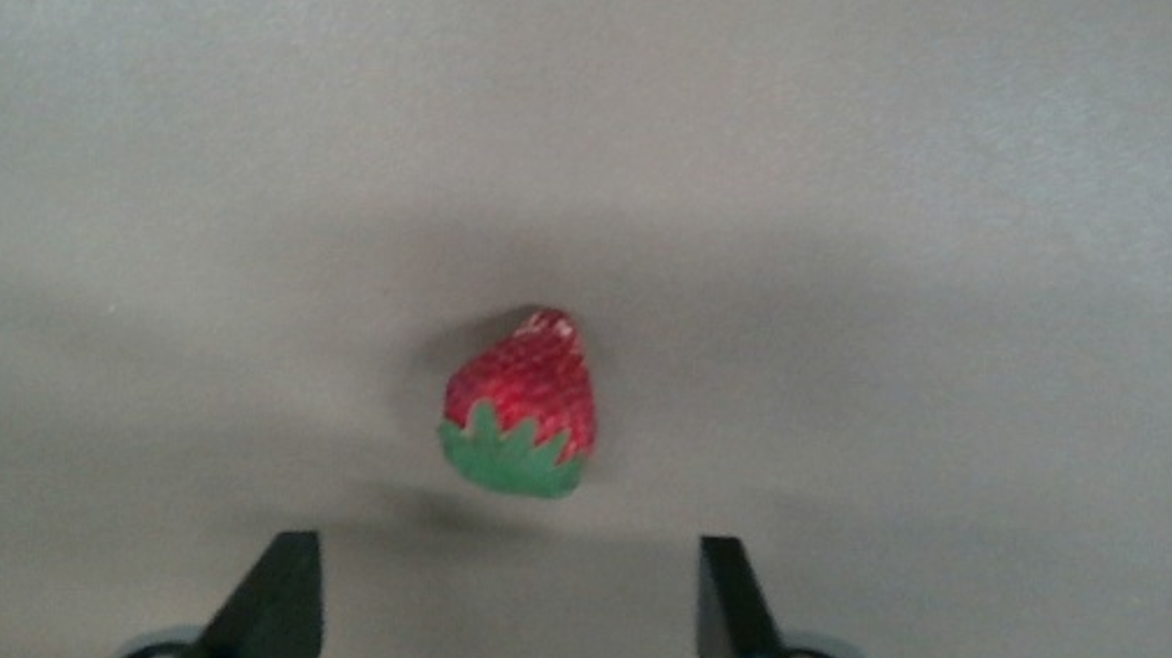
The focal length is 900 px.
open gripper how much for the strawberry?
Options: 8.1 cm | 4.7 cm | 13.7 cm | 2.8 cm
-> 2.8 cm
